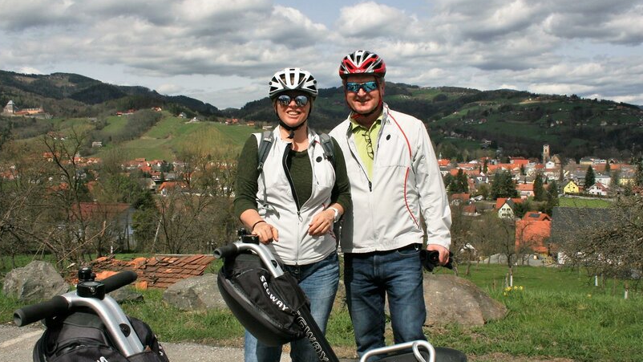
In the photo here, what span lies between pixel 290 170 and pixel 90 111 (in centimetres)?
7339

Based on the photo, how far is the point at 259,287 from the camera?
233cm

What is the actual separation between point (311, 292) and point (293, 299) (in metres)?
0.48

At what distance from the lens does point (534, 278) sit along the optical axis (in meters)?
38.1

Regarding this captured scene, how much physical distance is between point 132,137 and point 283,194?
2795 inches

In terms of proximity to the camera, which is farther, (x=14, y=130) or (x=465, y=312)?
(x=14, y=130)

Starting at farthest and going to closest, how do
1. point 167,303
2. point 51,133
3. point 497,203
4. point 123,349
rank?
point 497,203
point 51,133
point 167,303
point 123,349

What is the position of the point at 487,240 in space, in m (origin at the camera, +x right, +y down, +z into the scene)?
(13.16, 4.69, 45.84)

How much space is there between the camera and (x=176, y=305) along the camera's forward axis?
6602 millimetres

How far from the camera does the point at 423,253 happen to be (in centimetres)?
300

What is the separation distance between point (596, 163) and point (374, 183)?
67.7 meters

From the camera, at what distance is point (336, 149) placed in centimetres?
296

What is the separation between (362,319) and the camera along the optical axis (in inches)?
120

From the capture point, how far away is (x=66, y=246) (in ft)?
37.8

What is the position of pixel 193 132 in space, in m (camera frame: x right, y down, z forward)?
(-16.71, -6.28, 76.55)

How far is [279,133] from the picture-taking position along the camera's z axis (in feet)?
9.53

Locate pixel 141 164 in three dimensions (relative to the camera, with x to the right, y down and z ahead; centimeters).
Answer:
(-1149, -102, 3740)

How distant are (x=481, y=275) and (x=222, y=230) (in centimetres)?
1971

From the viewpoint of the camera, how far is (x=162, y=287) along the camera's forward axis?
9.13 metres

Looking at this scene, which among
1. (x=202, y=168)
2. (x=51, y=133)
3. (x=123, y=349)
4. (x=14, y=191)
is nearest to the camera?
(x=123, y=349)

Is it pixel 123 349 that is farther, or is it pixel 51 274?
pixel 51 274

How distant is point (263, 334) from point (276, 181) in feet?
2.52

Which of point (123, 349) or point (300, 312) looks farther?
point (300, 312)
